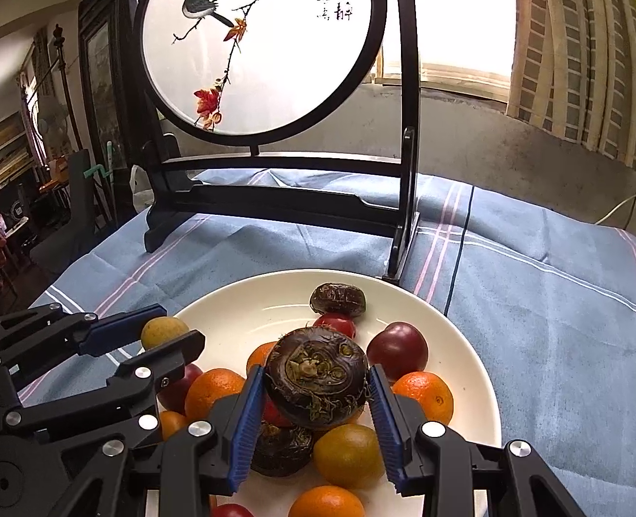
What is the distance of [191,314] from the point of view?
23.2cm

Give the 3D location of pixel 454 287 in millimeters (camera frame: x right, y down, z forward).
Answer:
(136, 26, 278)

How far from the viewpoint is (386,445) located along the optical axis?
0.250ft

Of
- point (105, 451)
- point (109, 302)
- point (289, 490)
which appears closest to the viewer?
point (105, 451)

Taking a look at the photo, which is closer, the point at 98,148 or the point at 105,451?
the point at 105,451

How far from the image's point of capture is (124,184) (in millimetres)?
1346

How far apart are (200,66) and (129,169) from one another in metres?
1.317

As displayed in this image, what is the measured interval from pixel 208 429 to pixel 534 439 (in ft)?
0.703

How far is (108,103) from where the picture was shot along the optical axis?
113.3cm

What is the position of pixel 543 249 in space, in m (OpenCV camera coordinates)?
(0.292, -0.022, 0.312)

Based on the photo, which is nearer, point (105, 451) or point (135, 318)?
point (105, 451)

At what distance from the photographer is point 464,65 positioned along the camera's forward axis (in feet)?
2.271

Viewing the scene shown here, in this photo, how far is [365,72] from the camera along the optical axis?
0.764ft

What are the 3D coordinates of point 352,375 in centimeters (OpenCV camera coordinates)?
(1.3, 4.3, 10.5)

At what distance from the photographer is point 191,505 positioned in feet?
0.138

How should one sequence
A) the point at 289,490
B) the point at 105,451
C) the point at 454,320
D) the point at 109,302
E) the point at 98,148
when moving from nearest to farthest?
the point at 105,451 → the point at 289,490 → the point at 454,320 → the point at 109,302 → the point at 98,148

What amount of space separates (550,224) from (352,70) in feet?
1.178

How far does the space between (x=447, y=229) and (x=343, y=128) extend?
2.442ft

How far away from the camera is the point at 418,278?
0.294 metres

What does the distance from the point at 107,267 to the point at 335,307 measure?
1.137 ft

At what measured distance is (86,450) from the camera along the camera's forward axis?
0.193 ft

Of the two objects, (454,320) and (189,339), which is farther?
(454,320)

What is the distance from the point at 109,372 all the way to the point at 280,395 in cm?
22.3
